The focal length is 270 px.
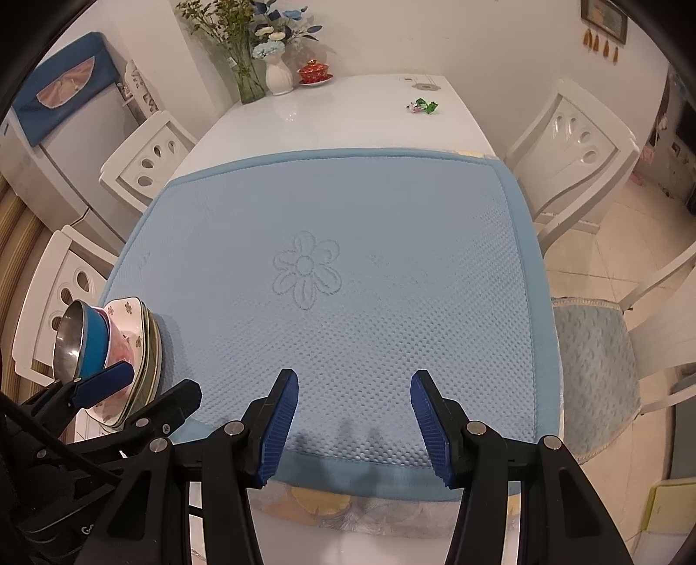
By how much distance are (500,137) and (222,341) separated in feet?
3.805

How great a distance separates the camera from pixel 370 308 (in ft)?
0.931

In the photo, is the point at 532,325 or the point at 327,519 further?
the point at 532,325

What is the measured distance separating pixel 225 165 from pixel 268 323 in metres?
0.402

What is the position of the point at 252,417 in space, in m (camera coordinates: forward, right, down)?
(0.086, -0.035, 0.039)

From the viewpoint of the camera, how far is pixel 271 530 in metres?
0.197

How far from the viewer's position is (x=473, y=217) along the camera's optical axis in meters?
0.318

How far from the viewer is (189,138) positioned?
0.643m

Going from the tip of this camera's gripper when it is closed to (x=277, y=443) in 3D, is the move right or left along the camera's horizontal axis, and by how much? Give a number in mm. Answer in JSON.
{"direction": "left", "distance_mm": 27}

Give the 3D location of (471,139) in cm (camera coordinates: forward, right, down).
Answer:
(42.2, 24.5, -34.3)

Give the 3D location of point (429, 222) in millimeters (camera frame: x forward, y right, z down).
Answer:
(323, 102, -112)

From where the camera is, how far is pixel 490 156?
38.7 centimetres

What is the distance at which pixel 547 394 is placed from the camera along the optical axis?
0.212 meters

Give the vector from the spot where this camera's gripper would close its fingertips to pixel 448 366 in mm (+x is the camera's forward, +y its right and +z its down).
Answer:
(116, 94, 20)

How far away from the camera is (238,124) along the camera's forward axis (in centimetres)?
60.0

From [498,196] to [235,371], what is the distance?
16.71 inches

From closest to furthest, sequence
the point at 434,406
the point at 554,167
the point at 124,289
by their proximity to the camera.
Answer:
1. the point at 434,406
2. the point at 124,289
3. the point at 554,167

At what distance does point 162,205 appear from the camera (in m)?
0.448

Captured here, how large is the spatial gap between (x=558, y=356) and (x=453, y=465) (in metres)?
0.255

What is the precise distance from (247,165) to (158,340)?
0.367 meters

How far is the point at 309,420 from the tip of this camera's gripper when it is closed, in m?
0.140

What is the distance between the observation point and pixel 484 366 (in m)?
0.239

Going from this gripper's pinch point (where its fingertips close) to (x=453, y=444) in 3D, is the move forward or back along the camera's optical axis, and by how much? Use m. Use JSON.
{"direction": "back", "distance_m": 0.058}

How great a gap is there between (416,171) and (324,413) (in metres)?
0.361

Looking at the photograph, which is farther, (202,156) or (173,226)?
(202,156)

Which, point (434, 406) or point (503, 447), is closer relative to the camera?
point (503, 447)

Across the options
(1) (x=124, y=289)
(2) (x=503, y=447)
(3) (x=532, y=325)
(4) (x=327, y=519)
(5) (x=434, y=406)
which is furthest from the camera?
(1) (x=124, y=289)
